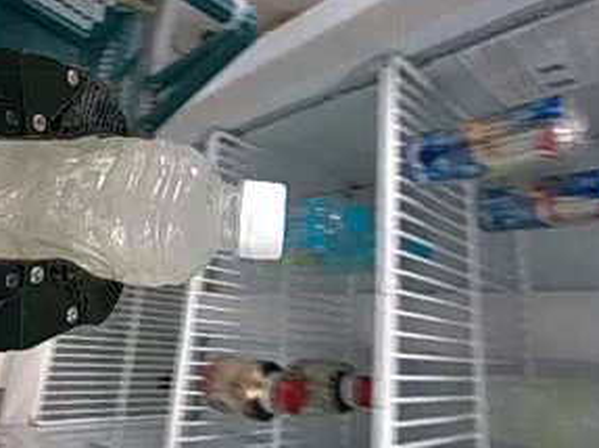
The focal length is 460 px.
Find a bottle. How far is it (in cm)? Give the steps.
Pixel: (115, 203)
Edge pixels: (90, 138), (90, 271)
Size in the image = 271 - 138 = 133 px
Physical size: about 4.4 cm
Distance from the camera = focal length * physical size / size in the image = 460 * 4.4 / 133 = 15.2 cm
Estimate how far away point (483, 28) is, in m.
0.402
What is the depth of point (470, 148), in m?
0.368
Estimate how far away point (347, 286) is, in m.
0.805
